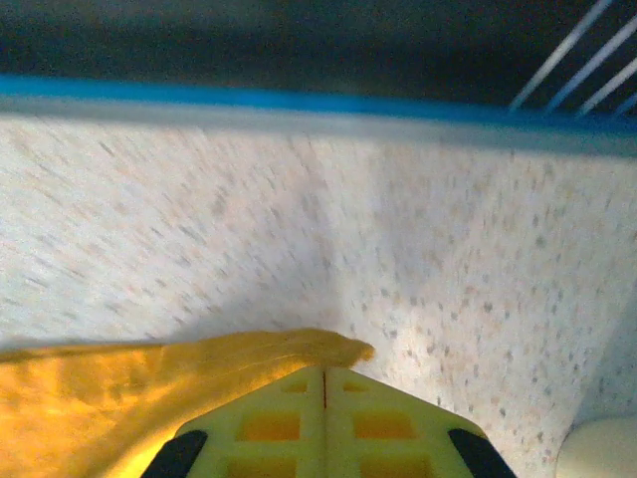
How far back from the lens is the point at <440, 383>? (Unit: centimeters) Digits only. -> 15.5
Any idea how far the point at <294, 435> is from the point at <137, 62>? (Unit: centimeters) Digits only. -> 18.1
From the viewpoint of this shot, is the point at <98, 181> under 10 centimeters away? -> No.
